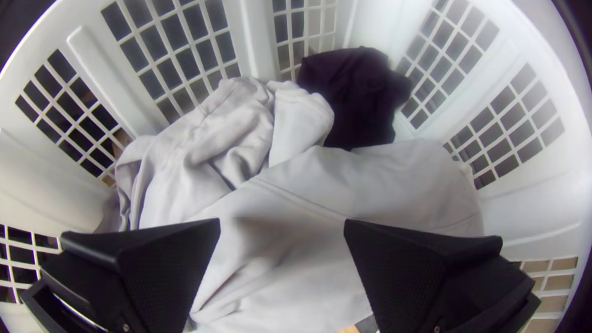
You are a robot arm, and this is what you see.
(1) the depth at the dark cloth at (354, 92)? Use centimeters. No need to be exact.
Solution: 25
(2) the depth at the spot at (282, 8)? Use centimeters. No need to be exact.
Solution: 18
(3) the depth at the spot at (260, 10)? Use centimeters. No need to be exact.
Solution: 18
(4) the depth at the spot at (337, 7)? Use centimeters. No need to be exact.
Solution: 20
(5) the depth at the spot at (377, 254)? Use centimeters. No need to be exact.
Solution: 7
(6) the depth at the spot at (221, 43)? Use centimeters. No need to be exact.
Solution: 19
